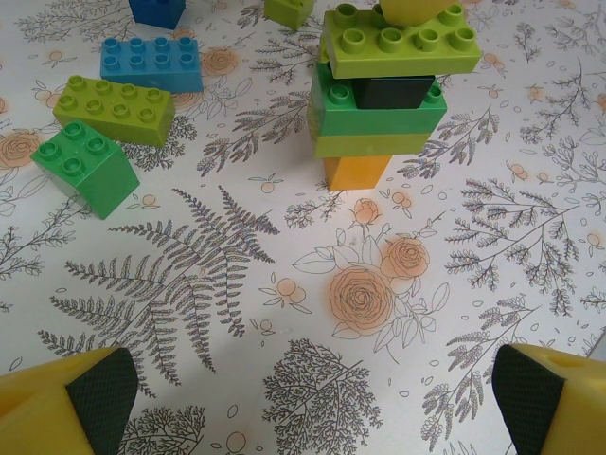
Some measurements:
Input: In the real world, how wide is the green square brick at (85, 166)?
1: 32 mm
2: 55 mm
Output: 1
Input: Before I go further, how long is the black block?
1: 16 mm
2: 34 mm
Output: 2
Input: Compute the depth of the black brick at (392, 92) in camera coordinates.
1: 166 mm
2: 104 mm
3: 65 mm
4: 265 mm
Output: 1
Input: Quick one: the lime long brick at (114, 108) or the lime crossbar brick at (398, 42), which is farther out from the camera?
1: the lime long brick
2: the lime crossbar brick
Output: 1
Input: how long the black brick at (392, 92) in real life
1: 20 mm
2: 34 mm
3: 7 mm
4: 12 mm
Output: 2
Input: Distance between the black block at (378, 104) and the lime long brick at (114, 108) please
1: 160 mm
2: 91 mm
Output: 1
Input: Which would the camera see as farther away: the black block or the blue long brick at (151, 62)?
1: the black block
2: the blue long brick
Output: 2
